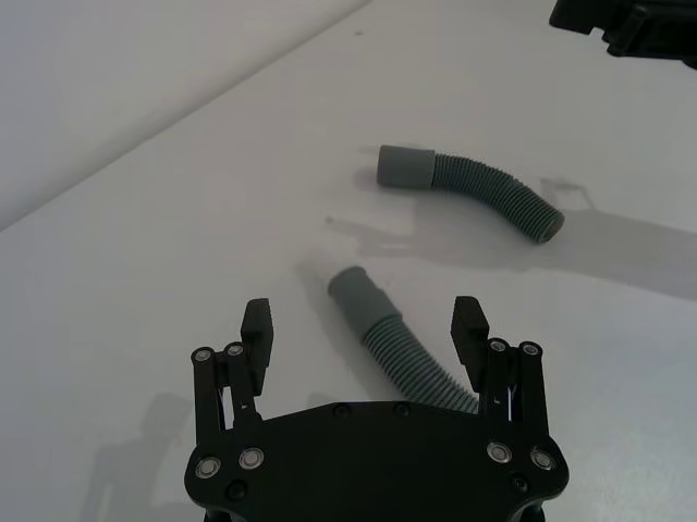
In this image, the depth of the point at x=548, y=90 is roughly 16.4 inches.
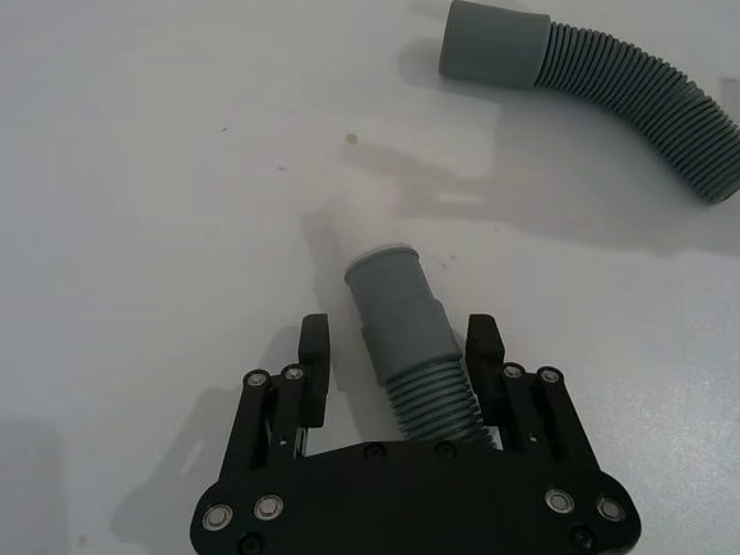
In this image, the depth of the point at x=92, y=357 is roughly 6.4 inches.
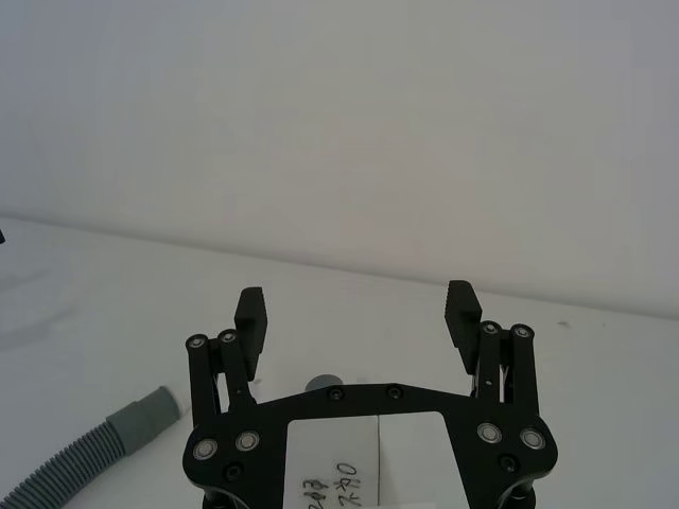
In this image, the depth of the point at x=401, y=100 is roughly 14.1 inches.
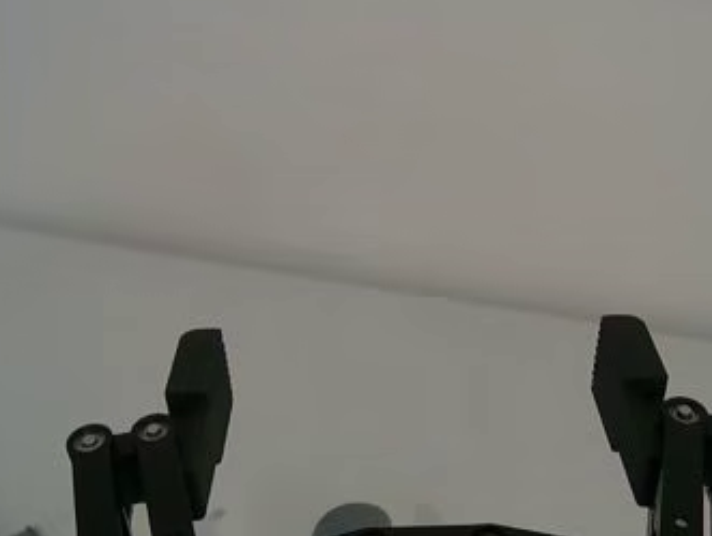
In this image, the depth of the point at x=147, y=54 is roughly 16.4 inches.
